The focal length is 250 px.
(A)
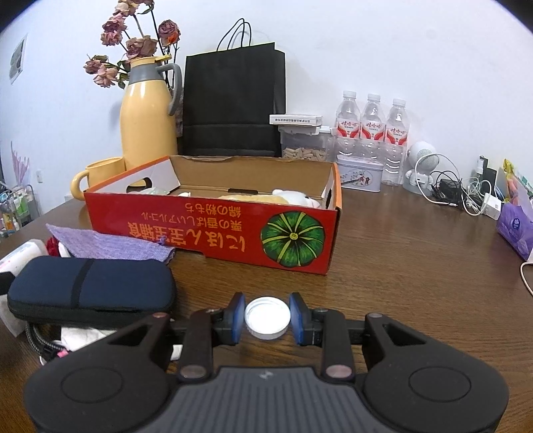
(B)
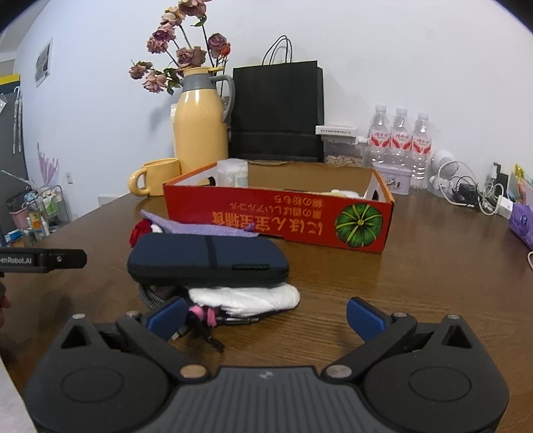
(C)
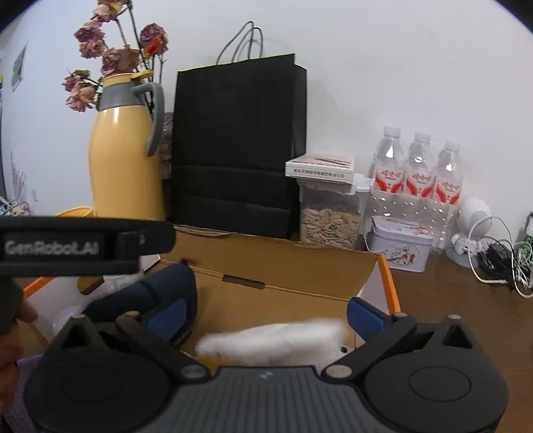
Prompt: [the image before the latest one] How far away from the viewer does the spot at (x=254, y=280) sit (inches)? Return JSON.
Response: {"estimate_in": 8.0}

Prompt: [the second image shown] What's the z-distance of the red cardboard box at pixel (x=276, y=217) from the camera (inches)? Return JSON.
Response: {"estimate_in": 12.5}

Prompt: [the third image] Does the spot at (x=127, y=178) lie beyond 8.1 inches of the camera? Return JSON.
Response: {"estimate": true}

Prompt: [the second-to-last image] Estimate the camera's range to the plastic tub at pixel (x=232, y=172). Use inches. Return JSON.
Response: {"estimate_in": 16.0}

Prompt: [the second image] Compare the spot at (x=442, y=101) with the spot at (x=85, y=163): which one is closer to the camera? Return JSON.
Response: {"estimate": "spot at (x=442, y=101)"}

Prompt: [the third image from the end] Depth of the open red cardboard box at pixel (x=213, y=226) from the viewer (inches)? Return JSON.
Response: {"estimate_in": 9.5}

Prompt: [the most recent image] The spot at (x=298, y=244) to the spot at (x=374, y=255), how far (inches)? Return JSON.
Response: {"estimate_in": 3.5}

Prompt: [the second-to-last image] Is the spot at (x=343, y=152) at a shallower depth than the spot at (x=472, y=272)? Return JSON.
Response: {"estimate": false}

